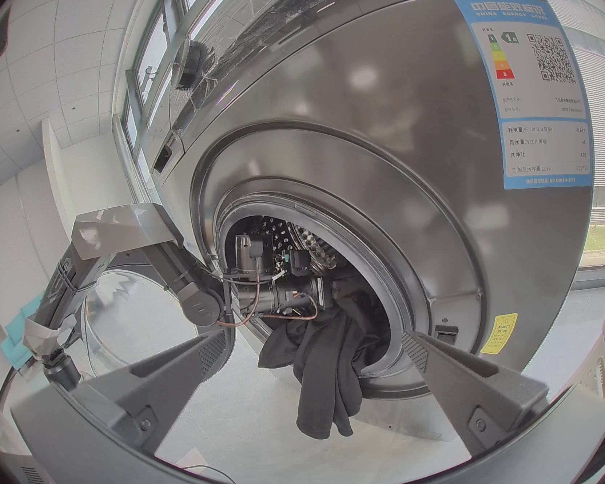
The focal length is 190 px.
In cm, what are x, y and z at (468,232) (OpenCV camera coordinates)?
(10.1, -0.5, 9.1)

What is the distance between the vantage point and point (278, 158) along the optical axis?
0.154 meters

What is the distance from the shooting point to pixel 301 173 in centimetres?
14.9

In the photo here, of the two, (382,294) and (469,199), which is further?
(382,294)

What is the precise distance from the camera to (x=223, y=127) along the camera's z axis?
159mm

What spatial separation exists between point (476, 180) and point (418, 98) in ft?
0.177

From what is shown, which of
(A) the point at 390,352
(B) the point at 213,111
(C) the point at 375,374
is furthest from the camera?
(C) the point at 375,374

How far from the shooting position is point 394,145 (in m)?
0.094

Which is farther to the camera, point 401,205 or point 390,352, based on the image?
point 390,352

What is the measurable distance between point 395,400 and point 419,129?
0.366 metres

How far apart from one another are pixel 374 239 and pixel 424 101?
10.1 cm

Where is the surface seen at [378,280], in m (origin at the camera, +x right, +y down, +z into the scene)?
(0.064, 0.033, 0.153)

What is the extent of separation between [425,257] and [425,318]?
68mm

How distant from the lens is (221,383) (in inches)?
24.94

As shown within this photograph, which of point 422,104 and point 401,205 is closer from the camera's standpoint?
point 422,104

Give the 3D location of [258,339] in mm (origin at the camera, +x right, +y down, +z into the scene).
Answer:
(-106, 236, 425)

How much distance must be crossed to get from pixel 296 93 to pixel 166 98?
246mm

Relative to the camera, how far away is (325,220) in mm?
156

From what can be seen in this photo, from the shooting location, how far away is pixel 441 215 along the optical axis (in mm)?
99

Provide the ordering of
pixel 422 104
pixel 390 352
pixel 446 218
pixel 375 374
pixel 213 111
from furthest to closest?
1. pixel 375 374
2. pixel 390 352
3. pixel 213 111
4. pixel 446 218
5. pixel 422 104

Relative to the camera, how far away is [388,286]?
0.493 feet

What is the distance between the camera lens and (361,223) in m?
0.143

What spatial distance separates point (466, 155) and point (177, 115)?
0.286 m
